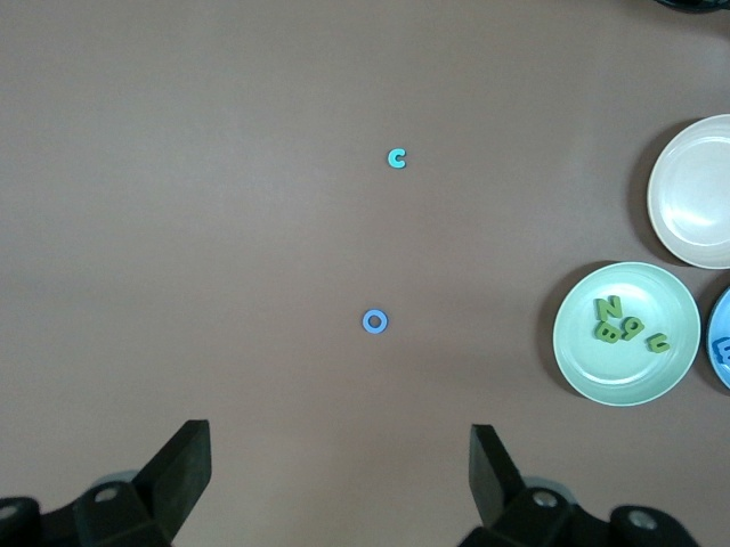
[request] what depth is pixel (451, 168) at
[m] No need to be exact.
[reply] 0.59 meters
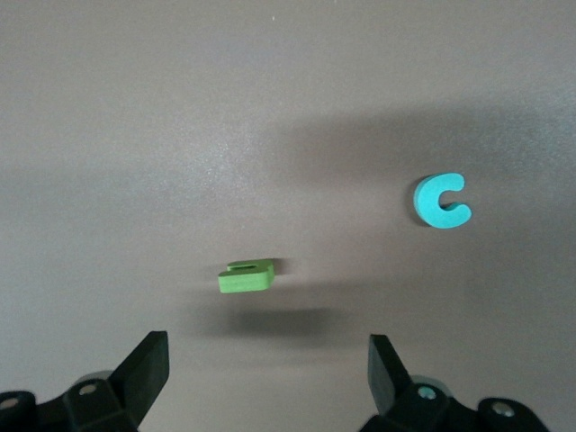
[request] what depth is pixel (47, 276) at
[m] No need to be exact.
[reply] 0.19 meters
